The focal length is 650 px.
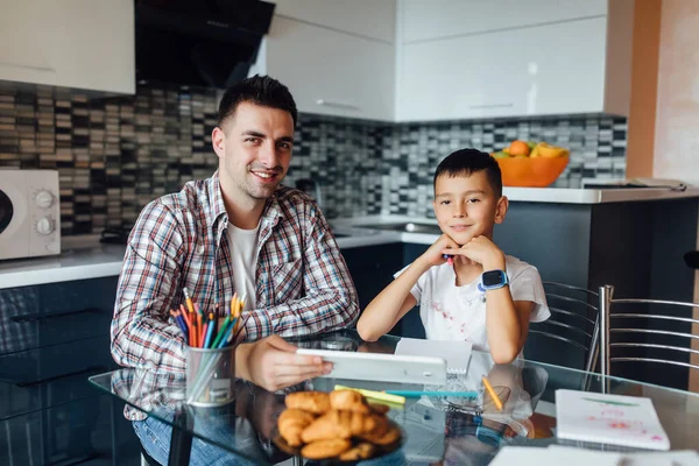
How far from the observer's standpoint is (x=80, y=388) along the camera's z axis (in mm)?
2053

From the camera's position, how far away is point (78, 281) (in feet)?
6.63

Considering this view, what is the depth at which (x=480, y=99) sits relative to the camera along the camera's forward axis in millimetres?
3166

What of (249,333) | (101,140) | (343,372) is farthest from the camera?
(101,140)

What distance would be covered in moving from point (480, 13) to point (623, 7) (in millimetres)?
643

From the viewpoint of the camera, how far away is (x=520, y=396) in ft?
3.73

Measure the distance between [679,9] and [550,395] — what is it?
2.62 metres

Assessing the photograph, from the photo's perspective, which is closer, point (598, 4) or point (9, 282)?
point (9, 282)

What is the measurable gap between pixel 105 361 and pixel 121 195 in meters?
0.87

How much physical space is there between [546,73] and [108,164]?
1.96 metres

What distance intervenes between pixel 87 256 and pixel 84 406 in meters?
0.49

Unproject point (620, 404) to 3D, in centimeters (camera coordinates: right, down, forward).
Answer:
(44, 28, 106)

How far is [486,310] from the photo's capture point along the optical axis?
1.40 m

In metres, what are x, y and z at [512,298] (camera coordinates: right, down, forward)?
(0.35, 0.14, 1.40)

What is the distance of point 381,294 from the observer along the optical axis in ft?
5.04

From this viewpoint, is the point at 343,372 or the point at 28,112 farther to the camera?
the point at 28,112

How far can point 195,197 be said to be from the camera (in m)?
1.63

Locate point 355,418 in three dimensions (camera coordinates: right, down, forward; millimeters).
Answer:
(9, 247, 865)

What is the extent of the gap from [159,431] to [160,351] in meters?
0.24

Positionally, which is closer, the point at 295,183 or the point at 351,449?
the point at 351,449

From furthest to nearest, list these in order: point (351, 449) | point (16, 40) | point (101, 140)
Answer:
point (101, 140)
point (16, 40)
point (351, 449)

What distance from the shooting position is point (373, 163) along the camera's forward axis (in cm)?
389

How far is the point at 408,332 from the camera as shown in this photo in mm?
2959
